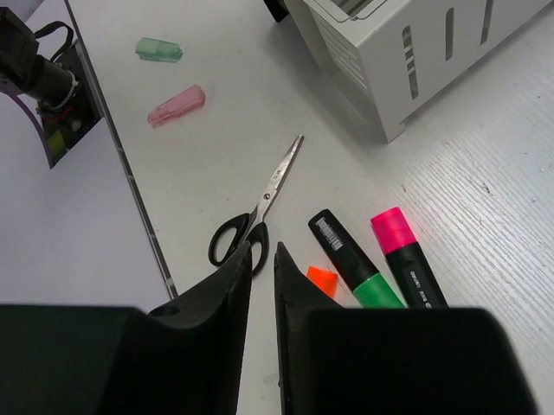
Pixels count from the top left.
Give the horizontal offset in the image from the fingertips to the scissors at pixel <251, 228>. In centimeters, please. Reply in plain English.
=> Lining my fingers up with the scissors at pixel <251, 228> takes a sideways move of 2.1 cm to the left.
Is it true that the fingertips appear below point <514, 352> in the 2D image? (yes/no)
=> No.
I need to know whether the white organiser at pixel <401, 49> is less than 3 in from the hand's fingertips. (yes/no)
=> No.
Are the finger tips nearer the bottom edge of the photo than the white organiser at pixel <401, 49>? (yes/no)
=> Yes.
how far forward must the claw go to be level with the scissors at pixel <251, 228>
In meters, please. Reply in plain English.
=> The forward offset of the scissors at pixel <251, 228> from the gripper's fingertips along the tool axis is 0.122 m.
